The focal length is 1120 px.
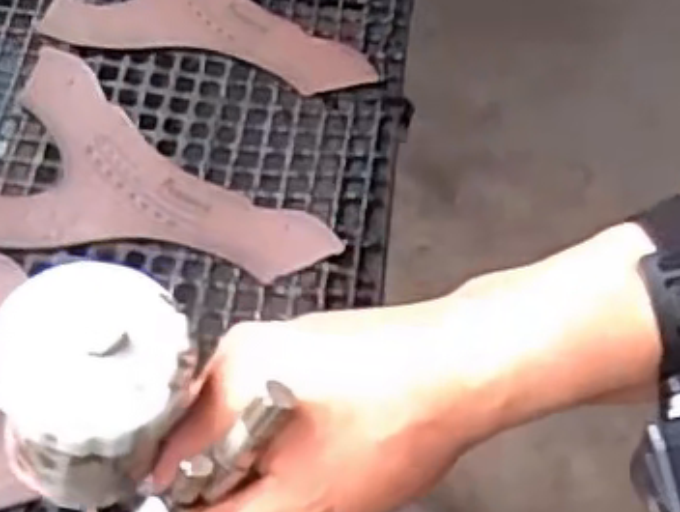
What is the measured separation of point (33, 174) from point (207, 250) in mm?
118

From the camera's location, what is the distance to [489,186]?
166.8 centimetres

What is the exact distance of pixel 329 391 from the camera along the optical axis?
38.1cm

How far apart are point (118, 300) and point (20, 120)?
0.344 m

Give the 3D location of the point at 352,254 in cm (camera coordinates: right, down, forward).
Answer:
(0.7, -0.2, 66.5)

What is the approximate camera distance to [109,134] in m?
0.689

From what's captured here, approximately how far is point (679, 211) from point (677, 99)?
4.977 ft

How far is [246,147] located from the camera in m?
0.706

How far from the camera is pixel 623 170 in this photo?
170.9cm

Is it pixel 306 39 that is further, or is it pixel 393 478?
pixel 306 39

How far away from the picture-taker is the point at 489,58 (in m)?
1.764

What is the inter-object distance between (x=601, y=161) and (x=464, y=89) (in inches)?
9.04

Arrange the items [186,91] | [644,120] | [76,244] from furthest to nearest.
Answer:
[644,120]
[186,91]
[76,244]

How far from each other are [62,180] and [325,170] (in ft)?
0.535

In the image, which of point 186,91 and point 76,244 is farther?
point 186,91

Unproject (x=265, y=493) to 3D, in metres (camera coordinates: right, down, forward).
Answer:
(-0.026, 0.079, 0.385)

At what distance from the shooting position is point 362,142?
0.715 m

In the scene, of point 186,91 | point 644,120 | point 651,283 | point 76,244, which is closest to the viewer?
point 651,283

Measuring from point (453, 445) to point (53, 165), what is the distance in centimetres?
37.9

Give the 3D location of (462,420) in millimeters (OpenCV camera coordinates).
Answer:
(40, 53, 382)

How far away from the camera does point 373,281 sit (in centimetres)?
66.5

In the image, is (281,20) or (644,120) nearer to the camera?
(281,20)

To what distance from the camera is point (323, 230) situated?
67.2 centimetres
